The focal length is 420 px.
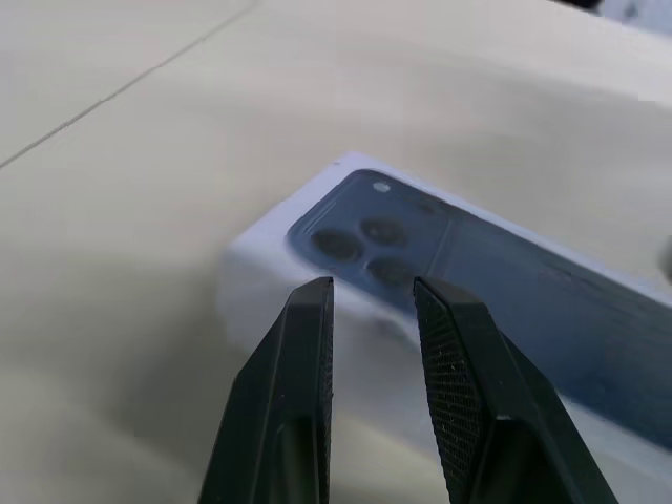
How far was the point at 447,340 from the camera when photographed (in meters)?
0.074

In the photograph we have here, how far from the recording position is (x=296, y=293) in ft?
0.278

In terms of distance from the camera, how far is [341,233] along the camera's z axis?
12.7cm

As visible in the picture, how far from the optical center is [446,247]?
0.133 metres

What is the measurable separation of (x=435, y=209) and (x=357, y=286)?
0.053m

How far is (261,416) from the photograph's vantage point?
2.33 inches

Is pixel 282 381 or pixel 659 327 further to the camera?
pixel 659 327

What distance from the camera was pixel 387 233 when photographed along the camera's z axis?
0.132 metres

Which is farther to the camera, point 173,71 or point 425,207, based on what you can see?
point 173,71

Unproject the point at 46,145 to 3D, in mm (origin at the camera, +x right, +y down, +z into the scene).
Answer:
(-132, -50, 187)

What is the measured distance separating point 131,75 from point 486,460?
0.261 metres

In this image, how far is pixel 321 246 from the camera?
0.394 feet

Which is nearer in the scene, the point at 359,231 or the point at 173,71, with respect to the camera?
the point at 359,231

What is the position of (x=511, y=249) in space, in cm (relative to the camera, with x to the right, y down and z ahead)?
(6.0, -0.1, 14.1)

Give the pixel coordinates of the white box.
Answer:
(592, 441)

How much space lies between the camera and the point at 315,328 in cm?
7.3

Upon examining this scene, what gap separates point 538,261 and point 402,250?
50mm

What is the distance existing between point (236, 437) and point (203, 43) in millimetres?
286
